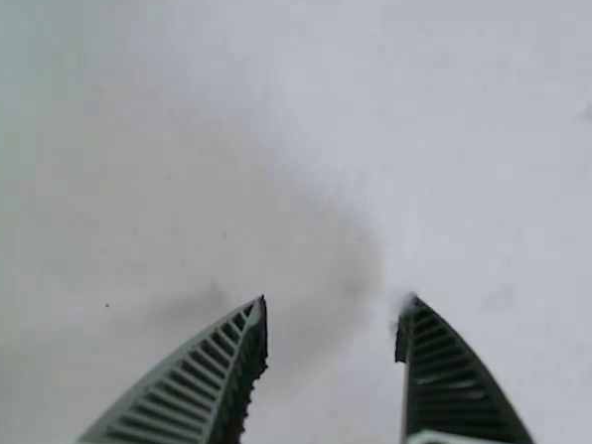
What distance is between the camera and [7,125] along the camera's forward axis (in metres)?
0.13

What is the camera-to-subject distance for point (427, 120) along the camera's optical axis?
5.53 inches

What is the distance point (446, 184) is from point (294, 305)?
0.06m

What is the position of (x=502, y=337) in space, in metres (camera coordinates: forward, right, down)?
(0.144, 0.066, 0.037)

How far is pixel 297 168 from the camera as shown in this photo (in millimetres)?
136

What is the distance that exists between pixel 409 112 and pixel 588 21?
2.64 inches

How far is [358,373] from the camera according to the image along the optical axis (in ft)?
0.46

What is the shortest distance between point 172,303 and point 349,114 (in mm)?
78

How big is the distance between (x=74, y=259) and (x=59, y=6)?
73mm

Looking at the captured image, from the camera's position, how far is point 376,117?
139 millimetres

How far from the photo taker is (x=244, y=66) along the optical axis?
13.4 cm

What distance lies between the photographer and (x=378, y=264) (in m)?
0.14

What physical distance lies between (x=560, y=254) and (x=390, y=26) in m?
0.09

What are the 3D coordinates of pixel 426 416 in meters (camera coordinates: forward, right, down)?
(0.086, 0.025, 0.037)

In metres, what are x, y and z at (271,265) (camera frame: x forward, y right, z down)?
(0.136, -0.007, 0.013)

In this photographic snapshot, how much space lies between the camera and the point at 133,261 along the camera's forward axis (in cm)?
13.1

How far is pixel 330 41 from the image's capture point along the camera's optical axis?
137 mm
